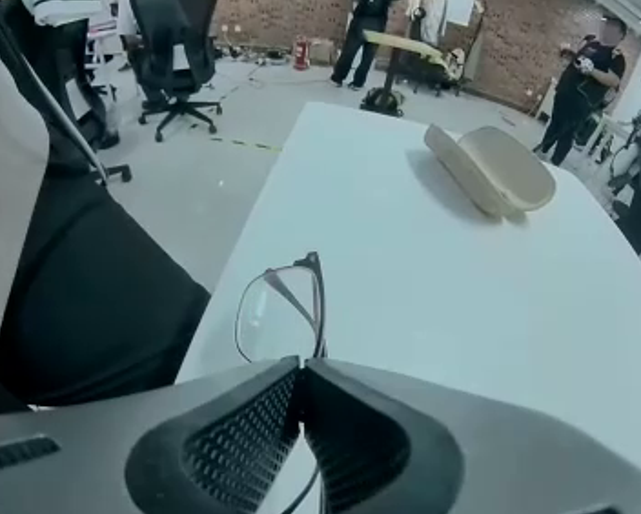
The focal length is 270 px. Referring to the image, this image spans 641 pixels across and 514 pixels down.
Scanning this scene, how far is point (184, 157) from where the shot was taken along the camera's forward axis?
153.7 cm

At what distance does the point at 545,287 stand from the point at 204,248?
115.5cm

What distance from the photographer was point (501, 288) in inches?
9.33

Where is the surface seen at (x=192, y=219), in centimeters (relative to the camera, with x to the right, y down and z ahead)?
(-61.5, -17.1, 122.8)

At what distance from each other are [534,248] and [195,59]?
197.3 centimetres

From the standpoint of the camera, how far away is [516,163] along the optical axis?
1.085 ft

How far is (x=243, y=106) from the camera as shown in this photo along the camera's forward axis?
2.161 m

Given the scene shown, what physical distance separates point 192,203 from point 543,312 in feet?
4.634

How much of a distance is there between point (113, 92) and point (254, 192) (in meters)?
2.327

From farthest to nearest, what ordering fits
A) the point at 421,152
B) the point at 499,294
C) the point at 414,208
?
the point at 421,152
the point at 414,208
the point at 499,294

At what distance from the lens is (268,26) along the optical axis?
3.485 meters

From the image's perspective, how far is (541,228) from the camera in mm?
309

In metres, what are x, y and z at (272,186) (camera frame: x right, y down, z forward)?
(-0.050, -0.072, 0.274)

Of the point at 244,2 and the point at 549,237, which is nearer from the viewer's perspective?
the point at 549,237

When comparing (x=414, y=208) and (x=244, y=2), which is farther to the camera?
(x=244, y=2)

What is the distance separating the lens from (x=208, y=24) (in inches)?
50.08

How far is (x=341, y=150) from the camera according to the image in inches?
13.49

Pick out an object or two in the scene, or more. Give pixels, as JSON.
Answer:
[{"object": "glasses", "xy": [279, 305]}]
